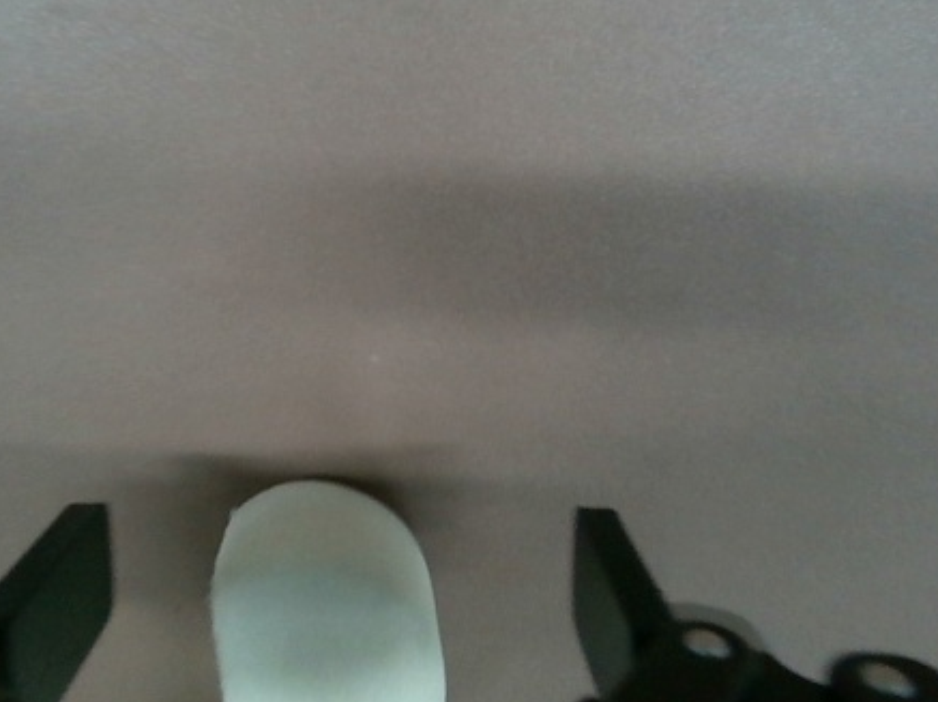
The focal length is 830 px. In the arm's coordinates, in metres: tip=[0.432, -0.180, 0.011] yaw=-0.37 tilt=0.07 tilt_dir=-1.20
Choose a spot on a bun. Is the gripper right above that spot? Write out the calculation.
Bun: pixel (327, 612)
Going straight down, the gripper lands at: (340, 555)
Gap right in the picture ≈ -0.002 m
Gap up in the picture ≈ -0.007 m
Picture right, in the arm's axes = (cos(yaw), sin(yaw)) = (cos(-0.37), sin(-0.37)) = (0.932, -0.362)
Picture up, in the arm's axes = (-sin(yaw), cos(yaw)) = (0.362, 0.932)
Move = gap right × picture right + gap up × picture up = -0.002 × (0.932, -0.362) + (-0.007) × (0.362, 0.932) = (-0.004, -0.006) m
New position = tip + move = (0.432, -0.180) + (-0.004, -0.006) = (0.428, -0.186) m
Length of the move = √((-0.004)² + (-0.006)²) = 0.007 m
Lined up (within 0.02 m)? 0.007 < 0.02, so yes
